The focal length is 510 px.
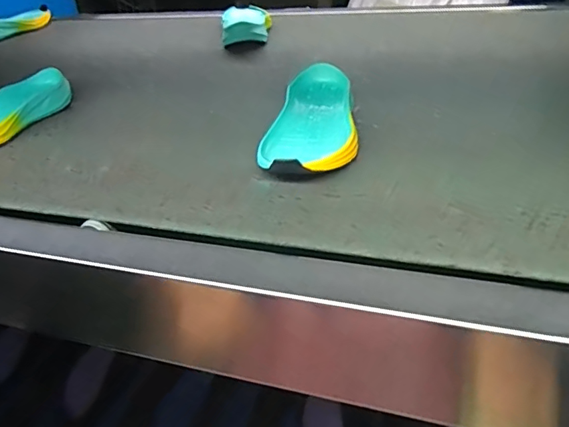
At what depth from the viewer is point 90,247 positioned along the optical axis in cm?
38.1

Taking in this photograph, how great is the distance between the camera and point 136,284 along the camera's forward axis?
2.963 feet

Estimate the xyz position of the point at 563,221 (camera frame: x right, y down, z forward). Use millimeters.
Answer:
(204, 5, 387)

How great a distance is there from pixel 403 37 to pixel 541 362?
20.01 inches

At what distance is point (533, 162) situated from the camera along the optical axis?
45.8cm

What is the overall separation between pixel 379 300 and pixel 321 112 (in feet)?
0.908

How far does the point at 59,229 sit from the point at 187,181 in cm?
11.5

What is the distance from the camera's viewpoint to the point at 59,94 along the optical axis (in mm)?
649

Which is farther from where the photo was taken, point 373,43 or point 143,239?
point 373,43

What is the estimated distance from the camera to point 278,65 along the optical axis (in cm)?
76.3

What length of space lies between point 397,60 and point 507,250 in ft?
1.459

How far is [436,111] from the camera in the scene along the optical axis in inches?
21.96

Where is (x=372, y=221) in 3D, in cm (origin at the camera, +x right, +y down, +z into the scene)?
(6.8, 0.6, 40.1)

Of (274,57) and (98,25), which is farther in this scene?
(98,25)

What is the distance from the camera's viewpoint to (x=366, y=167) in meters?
0.473

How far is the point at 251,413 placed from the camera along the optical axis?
770mm

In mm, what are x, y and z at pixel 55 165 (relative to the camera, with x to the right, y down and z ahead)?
(-237, -50, 515)

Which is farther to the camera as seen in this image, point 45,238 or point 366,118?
point 366,118

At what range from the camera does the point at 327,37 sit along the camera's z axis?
33.24 inches

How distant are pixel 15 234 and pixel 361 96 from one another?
0.414 m

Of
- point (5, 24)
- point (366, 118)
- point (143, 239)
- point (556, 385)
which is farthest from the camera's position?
point (5, 24)

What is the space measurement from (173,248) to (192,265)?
0.027 metres

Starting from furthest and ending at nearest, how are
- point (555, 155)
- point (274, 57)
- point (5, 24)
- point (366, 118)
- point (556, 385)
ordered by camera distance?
point (5, 24) → point (274, 57) → point (556, 385) → point (366, 118) → point (555, 155)
